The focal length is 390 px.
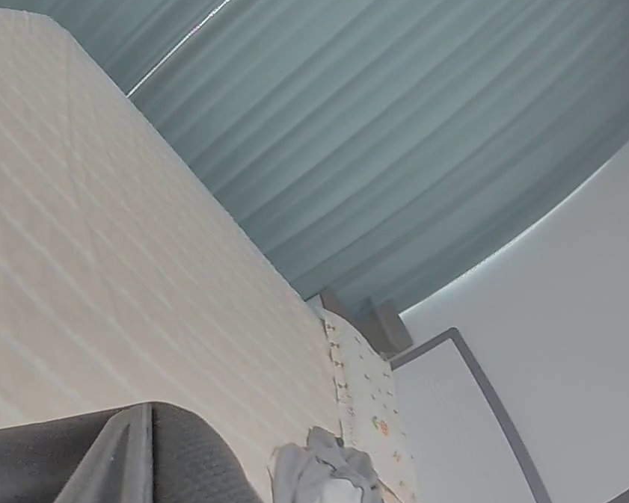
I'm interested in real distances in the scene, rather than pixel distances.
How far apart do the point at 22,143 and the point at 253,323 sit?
72.5 centimetres

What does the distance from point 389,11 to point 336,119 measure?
1.650 feet

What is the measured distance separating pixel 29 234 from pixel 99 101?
680mm

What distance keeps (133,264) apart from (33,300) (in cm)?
27.1

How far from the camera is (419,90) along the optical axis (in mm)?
1664

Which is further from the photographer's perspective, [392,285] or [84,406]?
[392,285]

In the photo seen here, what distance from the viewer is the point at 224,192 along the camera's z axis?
1734 millimetres

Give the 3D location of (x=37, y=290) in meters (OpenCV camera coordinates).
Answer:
(-0.351, 0.059, 0.415)

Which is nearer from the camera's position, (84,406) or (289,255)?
(84,406)

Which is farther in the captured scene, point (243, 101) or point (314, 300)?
point (314, 300)

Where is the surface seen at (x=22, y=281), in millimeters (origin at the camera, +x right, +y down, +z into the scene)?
(-362, 46, 396)

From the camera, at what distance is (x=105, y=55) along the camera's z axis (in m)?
1.37

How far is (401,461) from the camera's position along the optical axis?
4.124 ft

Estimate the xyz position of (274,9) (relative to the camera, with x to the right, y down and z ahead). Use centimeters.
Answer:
(-10.0, -97.1, 142.8)

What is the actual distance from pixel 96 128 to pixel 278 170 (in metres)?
0.97

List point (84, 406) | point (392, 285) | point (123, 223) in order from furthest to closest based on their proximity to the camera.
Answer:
point (392, 285)
point (123, 223)
point (84, 406)

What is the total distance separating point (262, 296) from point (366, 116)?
93.6 centimetres

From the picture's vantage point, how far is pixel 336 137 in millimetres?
1702

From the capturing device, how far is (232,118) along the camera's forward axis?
1597 mm

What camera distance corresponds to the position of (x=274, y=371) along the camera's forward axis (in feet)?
3.23

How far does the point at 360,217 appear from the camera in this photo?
6.198 ft

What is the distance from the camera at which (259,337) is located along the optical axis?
1.01m

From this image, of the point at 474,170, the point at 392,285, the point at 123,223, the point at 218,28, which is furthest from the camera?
the point at 392,285
